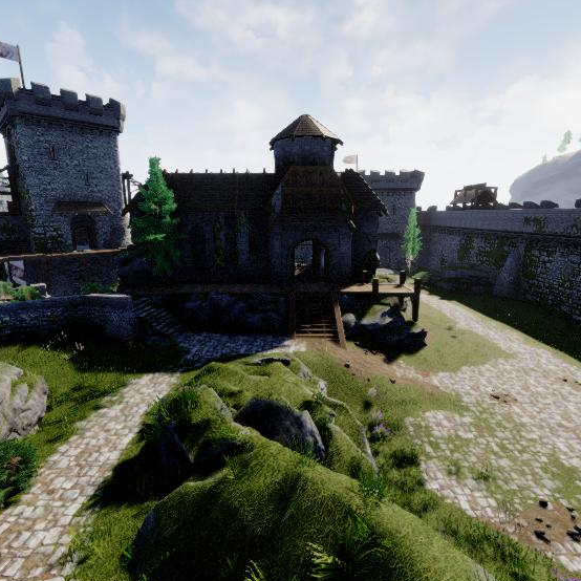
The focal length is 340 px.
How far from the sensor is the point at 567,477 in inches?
508

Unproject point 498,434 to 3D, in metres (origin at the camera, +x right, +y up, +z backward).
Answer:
(9.13, -6.31, -15.27)

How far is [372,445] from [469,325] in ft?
65.7

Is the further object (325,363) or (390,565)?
(325,363)

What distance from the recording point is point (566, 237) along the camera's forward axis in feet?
109

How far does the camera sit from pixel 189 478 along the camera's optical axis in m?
8.37

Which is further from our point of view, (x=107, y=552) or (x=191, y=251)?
(x=191, y=251)

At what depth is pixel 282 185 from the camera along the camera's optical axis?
81.9 feet

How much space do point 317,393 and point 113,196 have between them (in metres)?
38.6

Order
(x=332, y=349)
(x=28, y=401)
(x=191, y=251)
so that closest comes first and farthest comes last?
(x=28, y=401) → (x=332, y=349) → (x=191, y=251)

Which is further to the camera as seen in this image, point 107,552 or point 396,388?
point 396,388

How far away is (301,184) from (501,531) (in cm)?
2183

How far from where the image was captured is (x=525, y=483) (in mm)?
12554

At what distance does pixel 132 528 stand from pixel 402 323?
798 inches

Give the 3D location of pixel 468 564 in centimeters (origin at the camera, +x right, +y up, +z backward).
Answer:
(330, -510, -651)

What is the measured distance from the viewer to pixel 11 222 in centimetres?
3504

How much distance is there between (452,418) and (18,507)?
16488mm

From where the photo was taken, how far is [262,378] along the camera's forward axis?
14152 mm

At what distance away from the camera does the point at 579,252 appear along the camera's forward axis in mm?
32451

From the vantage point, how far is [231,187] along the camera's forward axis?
93.4 feet

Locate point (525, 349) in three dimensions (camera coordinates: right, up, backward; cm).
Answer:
(1681, -418, -2478)

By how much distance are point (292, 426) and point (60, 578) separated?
256 inches

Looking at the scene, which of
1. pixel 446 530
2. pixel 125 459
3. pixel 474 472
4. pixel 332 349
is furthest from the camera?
pixel 332 349
